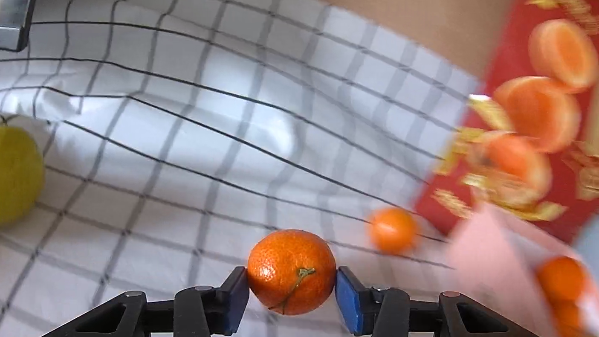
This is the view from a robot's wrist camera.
- Determine whether the orange at 292,266 is wider than 4 inches.
- No
- What distance is there between the tall red snack bag at 540,146 and the orange at 292,266? I need it in inches. Roughly is fine. Don't use digits.
- Eleven inches
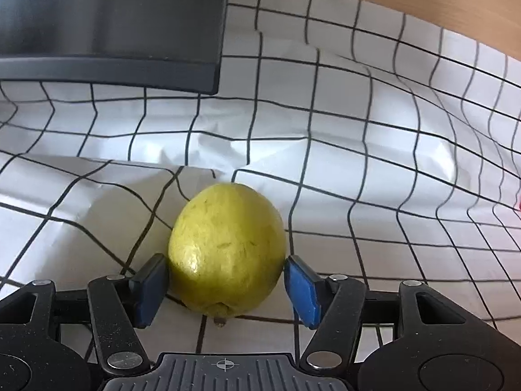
- Determine whether the lemon is wider than 1 inch.
- Yes
- What distance is there between the white grid cloth at 392,138 and the lemon at 226,246? I need it in inches. Roughly is fine. Don't use digits.
- Eight inches
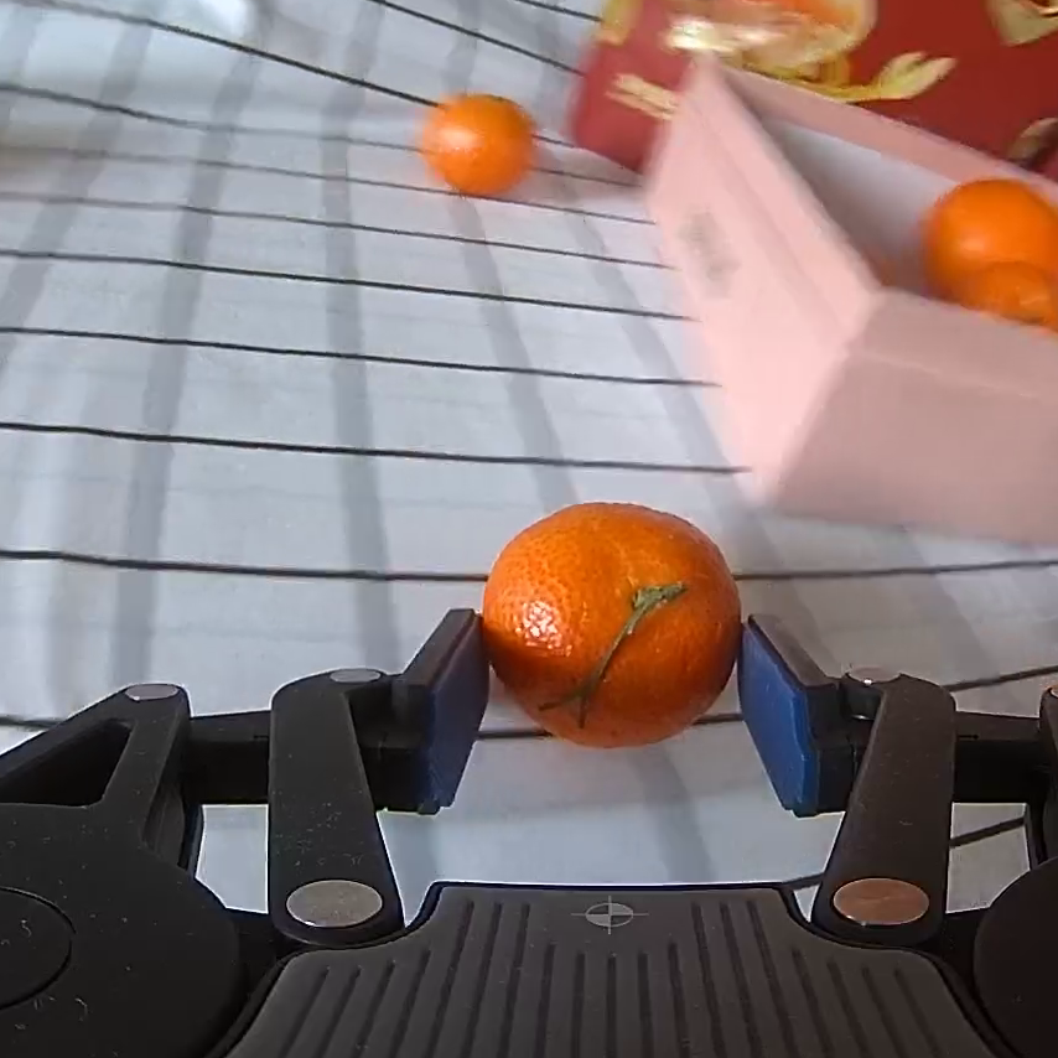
- Determine whether the mandarin at 613,607 is wider than 2.3 inches.
- No
- What distance is there between the white checked cloth at 104,356 and the mandarin at 613,607? I need it in inches. Roughly is fine. Don't use digits.
- Six inches
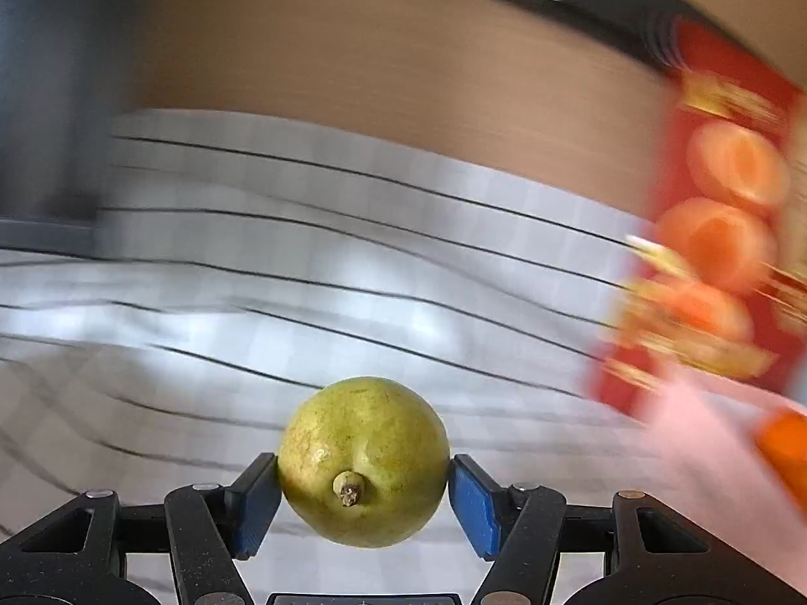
- Determine whether the green pear at 362,455 is wider than 1 inch.
- Yes
